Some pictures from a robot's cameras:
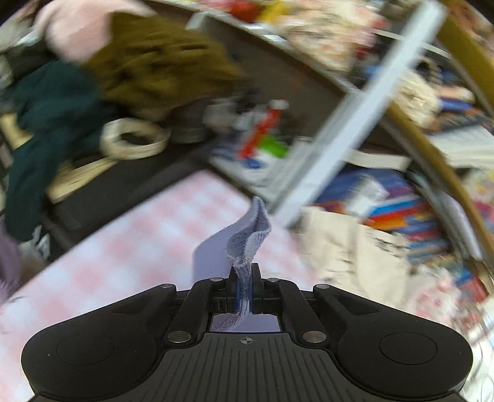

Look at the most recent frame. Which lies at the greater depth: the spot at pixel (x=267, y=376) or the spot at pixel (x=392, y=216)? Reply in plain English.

It's the spot at pixel (x=392, y=216).

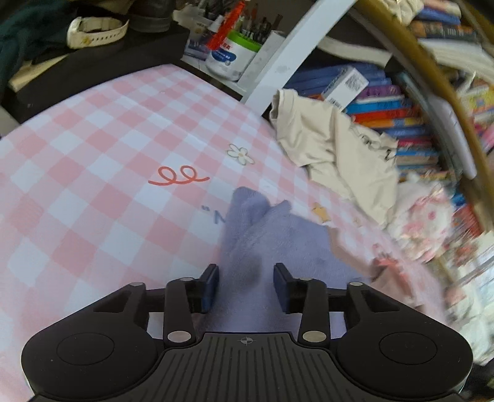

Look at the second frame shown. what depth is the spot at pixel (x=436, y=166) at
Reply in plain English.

Close to 453 millimetres.

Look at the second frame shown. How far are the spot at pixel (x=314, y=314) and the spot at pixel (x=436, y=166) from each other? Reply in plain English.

Around 630 millimetres, point to point.

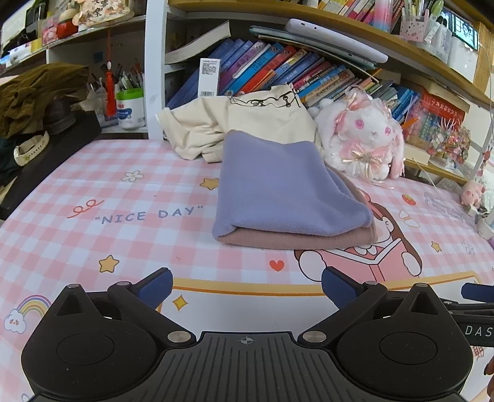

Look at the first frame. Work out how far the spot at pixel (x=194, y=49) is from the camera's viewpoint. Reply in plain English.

288 millimetres, roughly.

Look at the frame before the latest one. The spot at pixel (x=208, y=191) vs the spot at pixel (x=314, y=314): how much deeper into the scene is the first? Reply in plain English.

The spot at pixel (x=208, y=191) is farther by 147 millimetres.

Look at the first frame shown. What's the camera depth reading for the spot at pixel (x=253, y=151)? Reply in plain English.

Roughly 450 millimetres from the viewpoint.

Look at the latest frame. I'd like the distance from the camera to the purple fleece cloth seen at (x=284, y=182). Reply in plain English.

Close to 294 millimetres.

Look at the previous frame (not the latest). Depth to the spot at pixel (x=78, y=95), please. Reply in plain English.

Close to 185 millimetres.

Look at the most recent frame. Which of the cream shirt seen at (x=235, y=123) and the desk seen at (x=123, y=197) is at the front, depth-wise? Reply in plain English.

The nearer one is the desk.

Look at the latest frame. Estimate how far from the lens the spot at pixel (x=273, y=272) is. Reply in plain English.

It's about 240 millimetres away.

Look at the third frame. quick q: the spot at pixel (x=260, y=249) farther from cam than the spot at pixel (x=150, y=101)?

no

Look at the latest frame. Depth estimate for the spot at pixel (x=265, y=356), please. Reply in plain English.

About 52 millimetres.

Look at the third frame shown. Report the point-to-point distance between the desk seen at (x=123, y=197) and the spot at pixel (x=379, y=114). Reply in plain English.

I get 465 millimetres.

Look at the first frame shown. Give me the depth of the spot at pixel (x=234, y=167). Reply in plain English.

514 millimetres.

